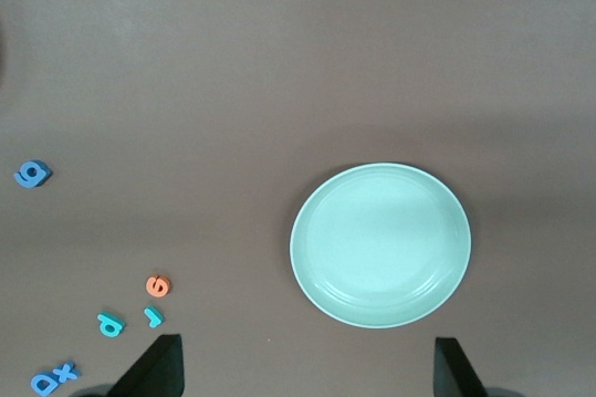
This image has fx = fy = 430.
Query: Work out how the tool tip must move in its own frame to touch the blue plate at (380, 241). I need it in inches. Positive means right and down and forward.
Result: (+2.3, +1.4, +12.7)
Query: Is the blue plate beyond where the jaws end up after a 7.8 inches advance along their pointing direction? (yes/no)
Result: yes
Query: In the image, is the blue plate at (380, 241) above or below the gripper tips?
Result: above
